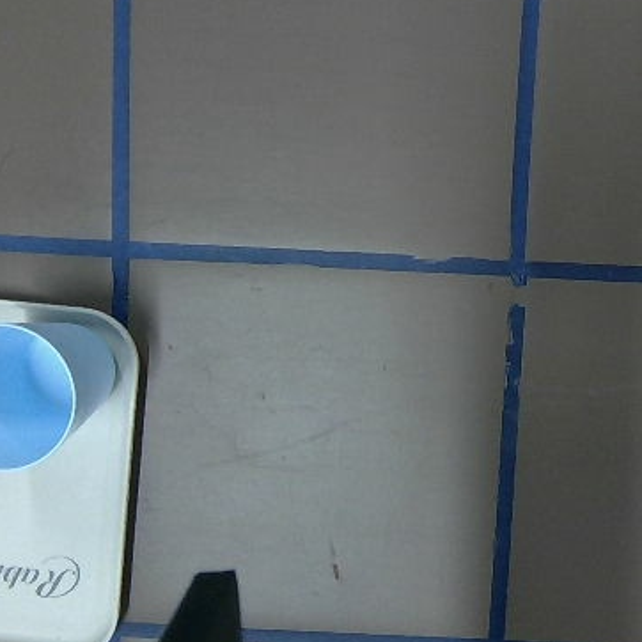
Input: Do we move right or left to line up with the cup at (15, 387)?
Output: left
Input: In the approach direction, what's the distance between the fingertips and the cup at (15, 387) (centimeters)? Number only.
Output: 31.6
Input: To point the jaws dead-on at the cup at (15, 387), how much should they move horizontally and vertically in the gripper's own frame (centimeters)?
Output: 25.3 to the left and 3.6 down
